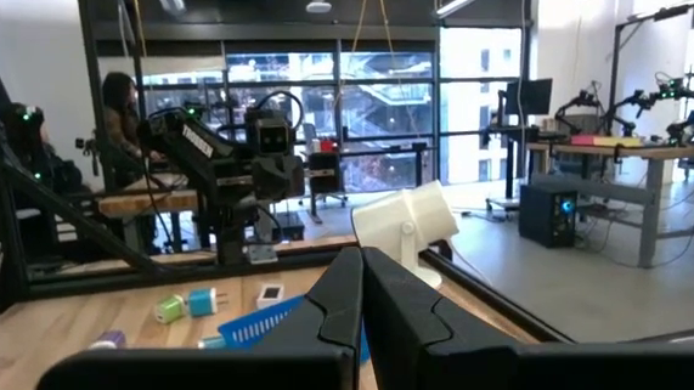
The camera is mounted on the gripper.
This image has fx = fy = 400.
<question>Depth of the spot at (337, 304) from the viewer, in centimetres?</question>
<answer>7 centimetres</answer>
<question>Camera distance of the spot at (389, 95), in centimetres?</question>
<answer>441 centimetres</answer>
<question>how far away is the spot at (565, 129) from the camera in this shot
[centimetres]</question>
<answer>366 centimetres</answer>
